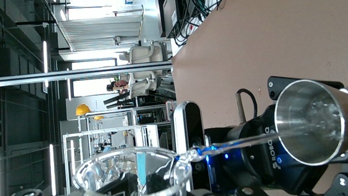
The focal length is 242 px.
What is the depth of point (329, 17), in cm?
37.8
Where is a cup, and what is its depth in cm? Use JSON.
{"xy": [134, 185], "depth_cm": 13.1}
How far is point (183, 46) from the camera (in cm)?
113.8
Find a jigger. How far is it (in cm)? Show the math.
Pixel: (311, 124)
Edges: (315, 81), (315, 165)
Size in pixels = 165 - 81 = 84 px
Actual size ≈ 5.1 cm
Depth = focal length × actual size / size in pixels = 242 × 5.1 / 84 = 14.7 cm
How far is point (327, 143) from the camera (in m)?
0.150
